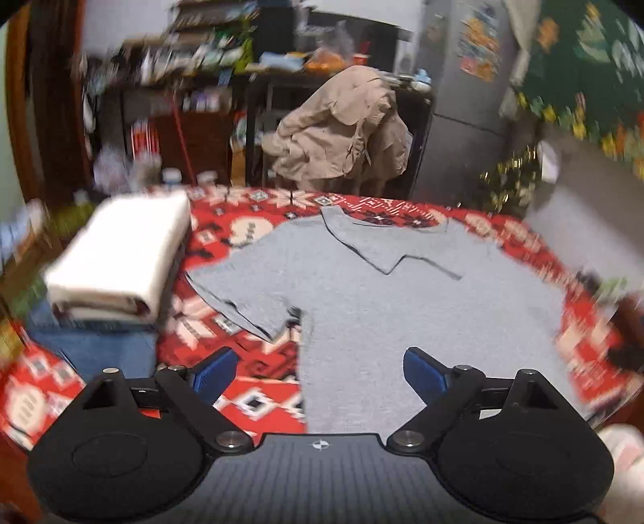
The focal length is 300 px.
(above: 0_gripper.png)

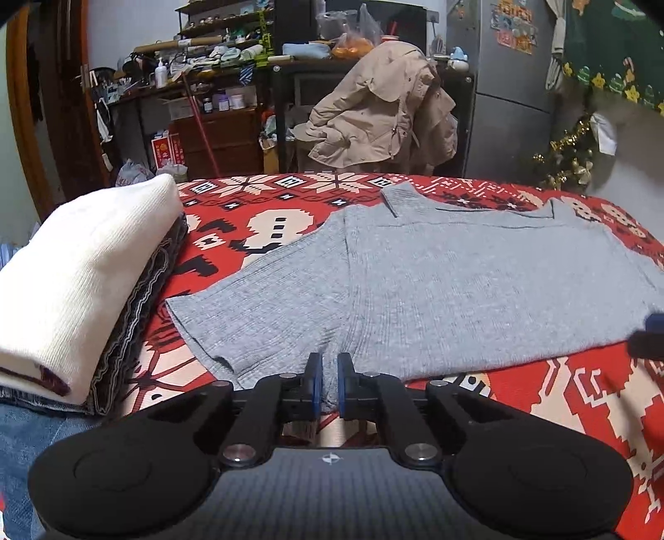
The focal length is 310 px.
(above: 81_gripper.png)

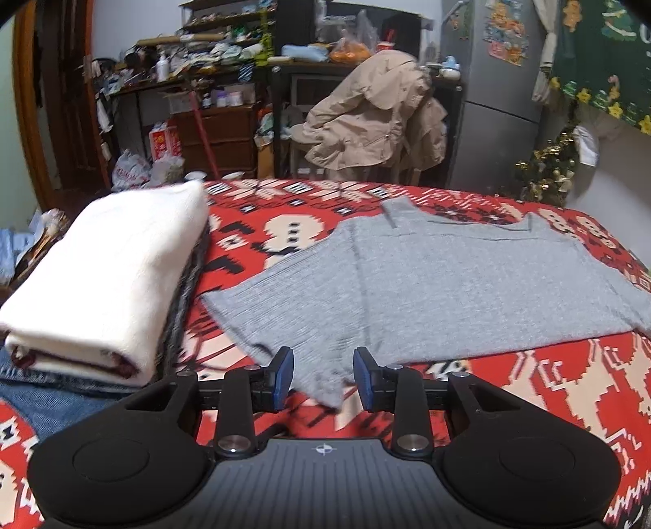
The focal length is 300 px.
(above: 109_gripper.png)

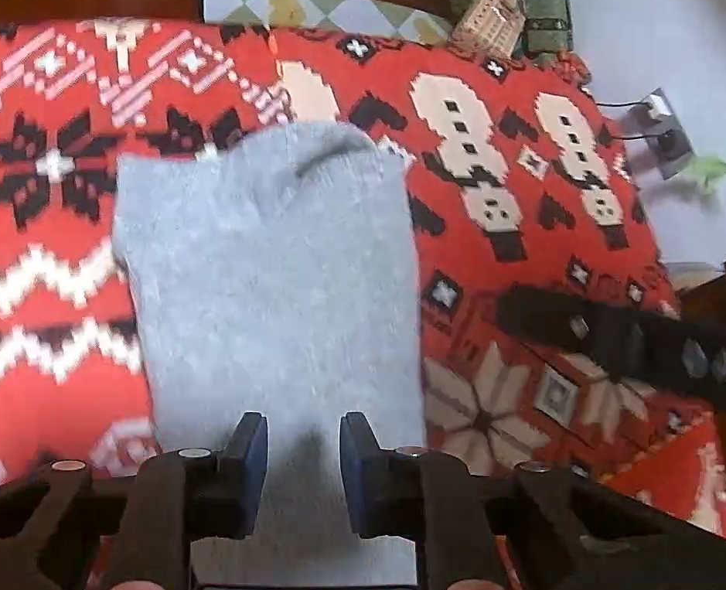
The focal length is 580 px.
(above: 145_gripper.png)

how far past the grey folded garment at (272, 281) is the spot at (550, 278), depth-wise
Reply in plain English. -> Roughly 13.5 centimeters farther from the camera.
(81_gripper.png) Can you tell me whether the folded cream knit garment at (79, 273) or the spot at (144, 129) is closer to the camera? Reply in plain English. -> It looks like the folded cream knit garment at (79, 273) is nearer.
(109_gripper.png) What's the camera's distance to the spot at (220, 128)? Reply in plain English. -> Looks like 150.9 centimeters.
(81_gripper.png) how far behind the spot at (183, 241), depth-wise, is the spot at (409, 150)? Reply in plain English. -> Roughly 69.8 centimeters farther from the camera.
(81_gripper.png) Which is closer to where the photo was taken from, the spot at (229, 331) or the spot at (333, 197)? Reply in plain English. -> That's the spot at (229, 331).
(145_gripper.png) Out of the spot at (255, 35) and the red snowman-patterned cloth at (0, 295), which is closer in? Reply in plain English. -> Closer: the red snowman-patterned cloth at (0, 295)
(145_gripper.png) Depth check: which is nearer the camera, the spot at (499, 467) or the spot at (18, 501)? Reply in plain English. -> The spot at (18, 501).
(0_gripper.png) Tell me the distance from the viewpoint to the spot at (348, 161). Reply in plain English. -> I'd estimate 102.0 centimeters.
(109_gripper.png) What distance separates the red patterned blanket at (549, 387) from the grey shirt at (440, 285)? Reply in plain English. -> It comes to 14.7 centimeters.
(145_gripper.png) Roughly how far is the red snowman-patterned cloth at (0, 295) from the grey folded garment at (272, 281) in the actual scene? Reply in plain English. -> Roughly 11.9 centimeters in a straight line.
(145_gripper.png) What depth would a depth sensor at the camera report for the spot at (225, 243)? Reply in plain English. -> Around 24.0 centimeters.
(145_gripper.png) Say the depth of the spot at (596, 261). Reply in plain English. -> Looks like 40.5 centimeters.
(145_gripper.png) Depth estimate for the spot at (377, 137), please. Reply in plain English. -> About 34.3 centimeters from the camera.
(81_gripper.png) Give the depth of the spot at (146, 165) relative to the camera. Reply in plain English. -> Its depth is about 186.4 centimeters.
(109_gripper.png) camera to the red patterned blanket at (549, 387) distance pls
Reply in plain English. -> It's 19.8 centimeters away.
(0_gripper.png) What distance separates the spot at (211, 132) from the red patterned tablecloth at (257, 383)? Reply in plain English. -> 171.8 centimeters
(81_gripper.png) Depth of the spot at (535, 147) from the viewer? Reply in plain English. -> That's 130.4 centimeters.
